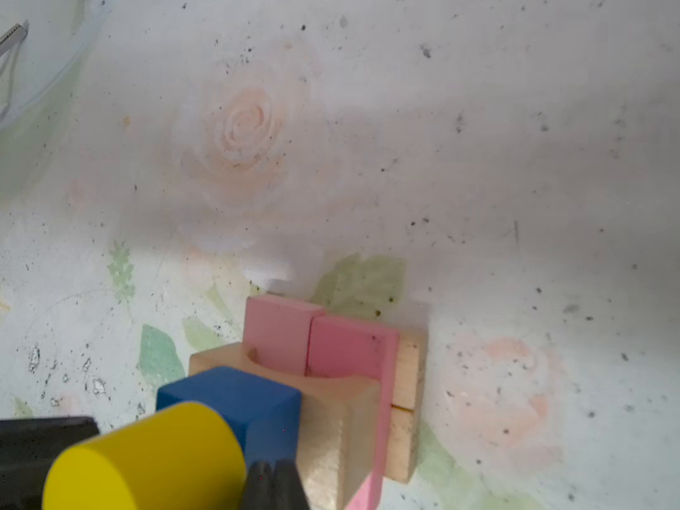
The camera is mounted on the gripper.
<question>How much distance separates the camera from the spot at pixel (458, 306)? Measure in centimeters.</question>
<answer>16.7 cm.</answer>
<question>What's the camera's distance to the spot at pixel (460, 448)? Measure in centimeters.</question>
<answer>16.7 cm.</answer>
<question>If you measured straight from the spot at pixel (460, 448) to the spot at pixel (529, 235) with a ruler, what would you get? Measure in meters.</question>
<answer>0.076 m.</answer>
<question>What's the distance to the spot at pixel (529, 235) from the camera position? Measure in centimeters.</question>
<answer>15.9 cm.</answer>
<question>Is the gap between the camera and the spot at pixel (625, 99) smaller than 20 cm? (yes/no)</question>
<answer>Yes.</answer>
